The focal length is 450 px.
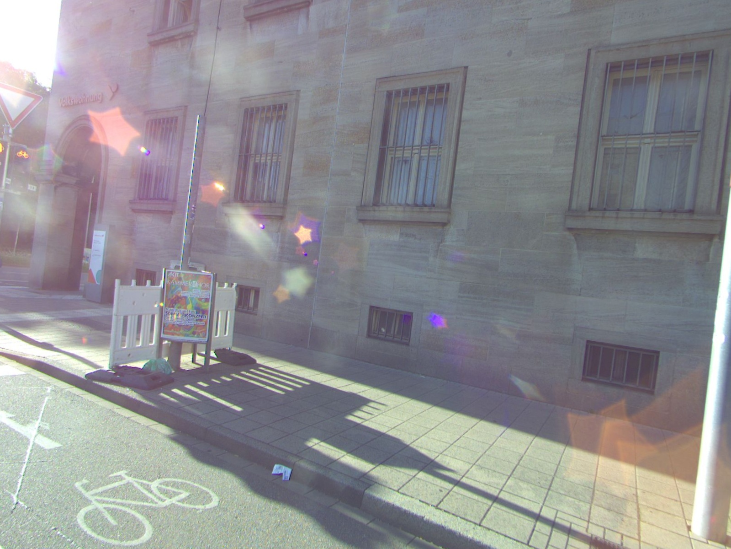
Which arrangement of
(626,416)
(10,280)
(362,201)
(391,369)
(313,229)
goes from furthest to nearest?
1. (10,280)
2. (313,229)
3. (362,201)
4. (391,369)
5. (626,416)

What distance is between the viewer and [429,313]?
286 inches

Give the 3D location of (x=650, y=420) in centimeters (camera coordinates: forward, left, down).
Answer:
(569, -354, 174)

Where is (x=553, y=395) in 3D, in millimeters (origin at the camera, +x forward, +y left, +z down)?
(6270, -2584, 1614)

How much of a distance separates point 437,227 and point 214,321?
3.70 m

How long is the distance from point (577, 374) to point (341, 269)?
4.08m

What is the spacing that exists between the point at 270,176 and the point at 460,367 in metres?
5.16

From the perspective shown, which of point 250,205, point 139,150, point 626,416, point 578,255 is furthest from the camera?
point 139,150

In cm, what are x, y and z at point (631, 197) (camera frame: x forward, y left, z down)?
(632, -362, -100)

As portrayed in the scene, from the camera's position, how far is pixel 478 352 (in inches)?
268

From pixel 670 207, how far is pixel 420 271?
344cm

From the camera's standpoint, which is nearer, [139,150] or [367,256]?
[367,256]

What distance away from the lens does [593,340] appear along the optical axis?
6.10 meters

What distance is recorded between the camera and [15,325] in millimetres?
7905

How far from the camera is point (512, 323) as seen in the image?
6631mm

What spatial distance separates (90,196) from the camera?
1444 cm

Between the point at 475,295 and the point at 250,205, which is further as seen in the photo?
the point at 250,205

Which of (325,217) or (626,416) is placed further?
(325,217)

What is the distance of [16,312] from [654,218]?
37.8 feet

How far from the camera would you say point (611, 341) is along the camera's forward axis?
598 cm

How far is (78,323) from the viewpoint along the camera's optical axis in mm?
8699

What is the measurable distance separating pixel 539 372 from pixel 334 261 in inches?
151

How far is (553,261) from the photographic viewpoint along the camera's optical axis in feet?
21.0
